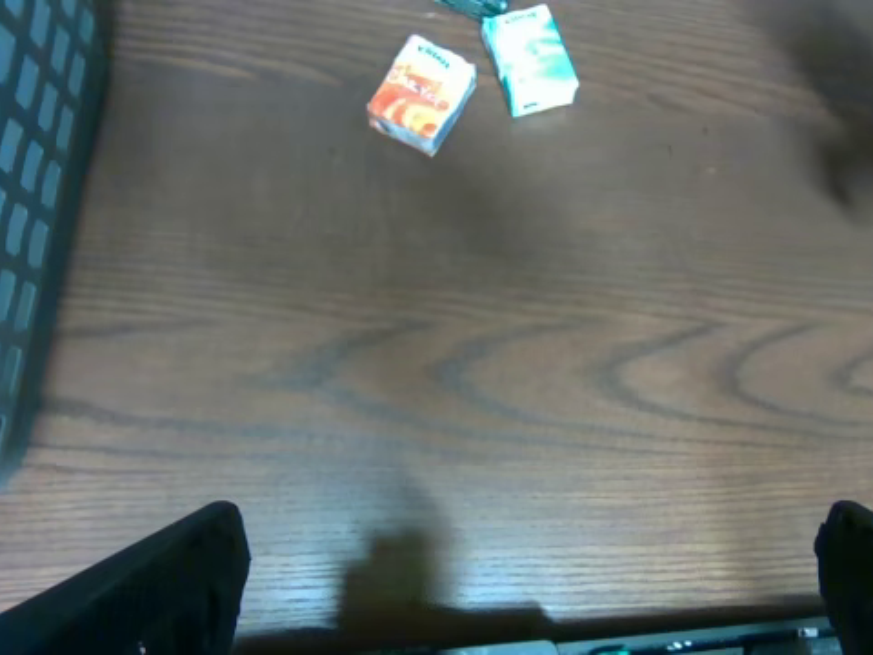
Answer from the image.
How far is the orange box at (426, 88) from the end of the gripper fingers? 15.3 inches.
